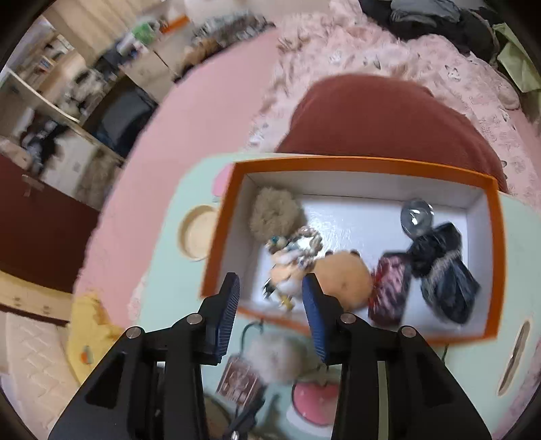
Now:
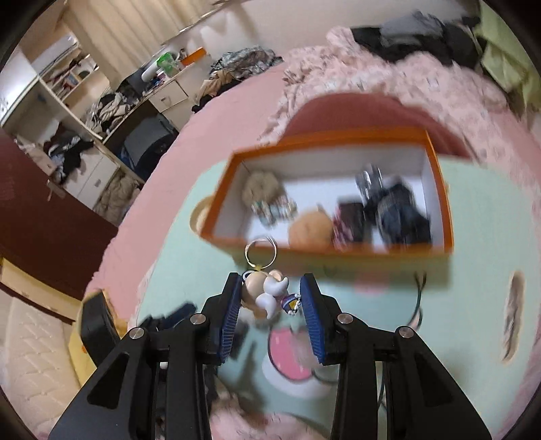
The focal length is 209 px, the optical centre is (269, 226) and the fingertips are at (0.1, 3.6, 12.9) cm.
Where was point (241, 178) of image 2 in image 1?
[246, 195]
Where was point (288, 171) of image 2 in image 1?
[309, 188]
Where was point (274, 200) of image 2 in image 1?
[292, 232]
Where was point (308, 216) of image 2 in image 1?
[348, 276]
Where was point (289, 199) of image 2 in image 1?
[313, 231]
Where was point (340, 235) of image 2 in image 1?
[383, 299]
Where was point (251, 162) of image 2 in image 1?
[259, 175]
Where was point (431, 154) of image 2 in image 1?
[494, 200]
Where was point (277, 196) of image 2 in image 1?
[296, 227]
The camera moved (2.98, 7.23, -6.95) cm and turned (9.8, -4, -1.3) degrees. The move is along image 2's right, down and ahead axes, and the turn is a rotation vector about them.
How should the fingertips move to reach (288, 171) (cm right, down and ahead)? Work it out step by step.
Match in image 1: (309, 188)
Lens distortion: small
Without the rotation = (309, 188) rotated by (-9.8, 4, 1.3) degrees = (324, 225)
Parallax in y = 225 - 171 = 54 px
Pixels from centre = 225 - 226 = -1 px
Depth = (focal length · move down - pixels from centre · move ahead) / parallax = (209 · 7.23 - (-1) · (-6.95)) / 54 = (1511.07 - 6.95) / 54 = 1504.12 / 54 = 27.9 cm
Right of the camera ≈ 2.7 cm
Down from the camera ≈ -7.6 cm
From the fingertips = (right, down, depth) - fingertips = (2.7, -7.6, 27.9) - (0.1, 3.6, 12.9) = (2.6, -11.2, 15.0) cm
Would closing now pinch that exact spot? no
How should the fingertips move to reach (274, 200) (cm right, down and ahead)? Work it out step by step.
Match in image 1: (292, 232)
Lens distortion: small
Without the rotation = (292, 232) rotated by (-9.8, 4, 1.3) degrees = (307, 269)
Parallax in y = 269 - 200 = 69 px
Pixels from centre = 269 - 226 = 43 px
Depth = (focal length · move down - pixels from centre · move ahead) / parallax = (209 · 7.23 - 43 · (-6.95)) / 69 = (1511.07 - (-298.85)) / 69 = 1809.92 / 69 = 26.2 cm
Right of the camera = (x - centre x) · depth / focal length = (274 - 269) · 26.2 / 209 = 0.6 cm
Down from the camera = (y - centre y) · depth / focal length = (200 - 226) · 26.2 / 209 = -3.3 cm
From the fingertips = (right, down, depth) - fingertips = (0.6, -3.3, 26.2) - (0.1, 3.6, 12.9) = (0.5, -6.9, 13.3) cm
Would closing now pinch that exact spot? no
